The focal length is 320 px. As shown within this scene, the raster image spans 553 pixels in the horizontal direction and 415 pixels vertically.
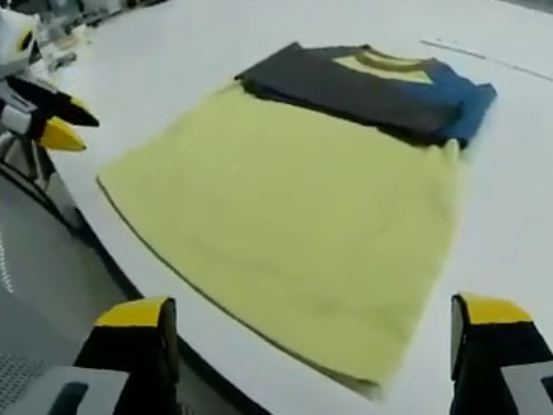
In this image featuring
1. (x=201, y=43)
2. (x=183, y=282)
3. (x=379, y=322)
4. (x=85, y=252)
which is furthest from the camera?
(x=201, y=43)

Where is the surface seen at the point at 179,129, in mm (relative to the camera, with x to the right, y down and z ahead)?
(-127, -97, 390)

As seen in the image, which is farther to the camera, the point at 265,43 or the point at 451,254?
the point at 265,43

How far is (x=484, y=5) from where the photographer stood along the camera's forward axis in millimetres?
631

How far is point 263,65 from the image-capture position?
17.84 inches

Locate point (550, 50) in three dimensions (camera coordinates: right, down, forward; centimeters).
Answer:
(55.5, -30.2, 41.0)

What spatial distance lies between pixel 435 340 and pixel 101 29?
167.0cm

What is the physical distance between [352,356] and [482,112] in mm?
300

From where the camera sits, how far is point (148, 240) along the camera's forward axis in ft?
0.903

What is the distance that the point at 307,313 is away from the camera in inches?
8.14

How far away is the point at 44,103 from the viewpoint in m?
0.277

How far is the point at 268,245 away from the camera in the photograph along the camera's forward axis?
0.824ft

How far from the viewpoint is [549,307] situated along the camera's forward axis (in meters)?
0.158

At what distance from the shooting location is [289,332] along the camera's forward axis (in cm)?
20.0

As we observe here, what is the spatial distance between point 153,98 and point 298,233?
1.220 ft

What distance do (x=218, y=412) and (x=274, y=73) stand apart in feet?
1.372

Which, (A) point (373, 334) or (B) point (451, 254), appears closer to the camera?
(A) point (373, 334)

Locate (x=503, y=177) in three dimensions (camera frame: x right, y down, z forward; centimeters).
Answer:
(21.2, -2.2, 24.5)

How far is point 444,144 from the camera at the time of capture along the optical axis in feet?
0.926

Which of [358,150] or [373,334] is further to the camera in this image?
[358,150]

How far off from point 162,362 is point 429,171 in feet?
0.865

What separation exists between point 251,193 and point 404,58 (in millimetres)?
350

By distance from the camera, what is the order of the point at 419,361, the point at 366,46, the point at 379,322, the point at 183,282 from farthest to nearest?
1. the point at 366,46
2. the point at 183,282
3. the point at 379,322
4. the point at 419,361
